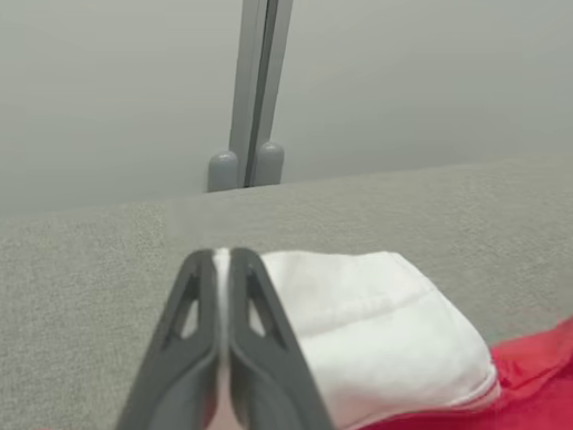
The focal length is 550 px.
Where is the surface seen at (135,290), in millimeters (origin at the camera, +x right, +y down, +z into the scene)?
(-82, 42, 288)

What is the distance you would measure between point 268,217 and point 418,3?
449 mm

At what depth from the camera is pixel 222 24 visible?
0.60m

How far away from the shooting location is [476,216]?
402mm

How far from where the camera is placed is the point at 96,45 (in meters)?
0.55

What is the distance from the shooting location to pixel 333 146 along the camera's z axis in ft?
2.52

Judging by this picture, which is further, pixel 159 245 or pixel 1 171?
pixel 1 171

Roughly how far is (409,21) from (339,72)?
0.11 metres

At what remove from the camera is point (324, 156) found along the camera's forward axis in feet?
2.53

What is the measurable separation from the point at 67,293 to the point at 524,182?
1.227 ft

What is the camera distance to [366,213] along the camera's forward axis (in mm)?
387

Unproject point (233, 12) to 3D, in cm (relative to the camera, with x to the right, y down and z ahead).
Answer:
(-5.8, -22.0, 59.2)

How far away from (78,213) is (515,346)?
27.7 cm

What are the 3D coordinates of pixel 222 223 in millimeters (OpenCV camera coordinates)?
(-43, 6, 359)

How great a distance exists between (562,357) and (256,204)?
0.21 meters

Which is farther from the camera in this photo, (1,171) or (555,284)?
(1,171)

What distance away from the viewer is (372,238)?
356mm

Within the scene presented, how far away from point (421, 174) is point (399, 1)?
32.0 cm

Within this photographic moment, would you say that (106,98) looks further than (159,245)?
Yes

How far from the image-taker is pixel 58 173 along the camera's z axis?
613 millimetres

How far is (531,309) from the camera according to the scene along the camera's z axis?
31.6 centimetres
